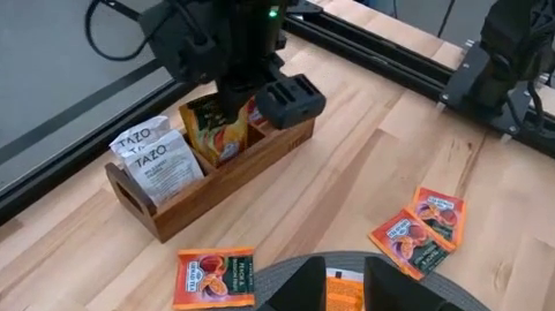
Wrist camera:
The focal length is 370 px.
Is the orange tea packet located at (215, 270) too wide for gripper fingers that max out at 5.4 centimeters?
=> Yes.
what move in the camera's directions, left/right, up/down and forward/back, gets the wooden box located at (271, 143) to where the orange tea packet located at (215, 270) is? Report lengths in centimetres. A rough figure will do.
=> Left: 5 centimeters / down: 14 centimeters / back: 6 centimeters.
